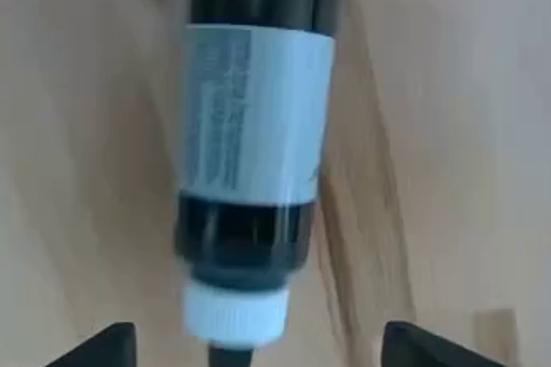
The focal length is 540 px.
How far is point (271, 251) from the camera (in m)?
0.127
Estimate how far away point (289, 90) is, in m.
0.116
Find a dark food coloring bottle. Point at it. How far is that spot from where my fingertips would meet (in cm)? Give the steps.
Where the fingertips would meet: at (274, 355), depth ≈ 10.9 cm
Dark food coloring bottle: at (259, 55), depth ≈ 11.3 cm
Forward = object depth - fingertip depth = 11.3 - 10.9 = 0.4 cm
Right of the fingertips ≈ -0.3 cm
Down from the fingertips ≈ -6.2 cm
Straight-line distance = √(forward² + right² + down²) = √(0.4² + (-0.3)² + (-6.2)²) = 6.2 cm
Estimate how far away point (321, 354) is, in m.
0.167
